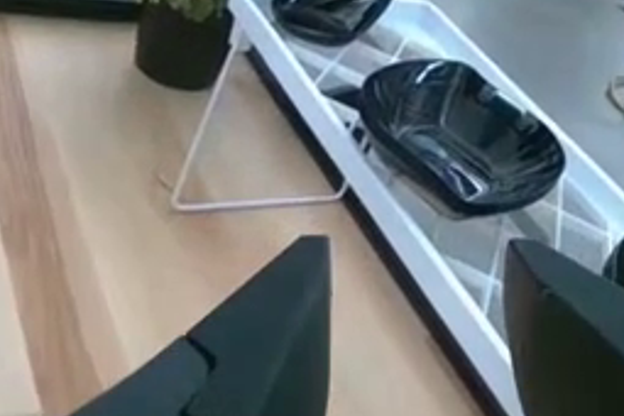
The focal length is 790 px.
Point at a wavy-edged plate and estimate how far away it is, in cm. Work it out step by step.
Pixel: (461, 135)
Endpoints: (375, 71), (538, 199)
Apparent size = √((538 − 375)² + (199 − 71)²) = 207 px
Physical size ≈ 8.7 cm
Depth = focal length × physical size ÷ apparent size = 790 × 8.7 ÷ 207 = 33.2 cm
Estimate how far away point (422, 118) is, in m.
0.34
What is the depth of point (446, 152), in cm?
32.4
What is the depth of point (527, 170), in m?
0.32
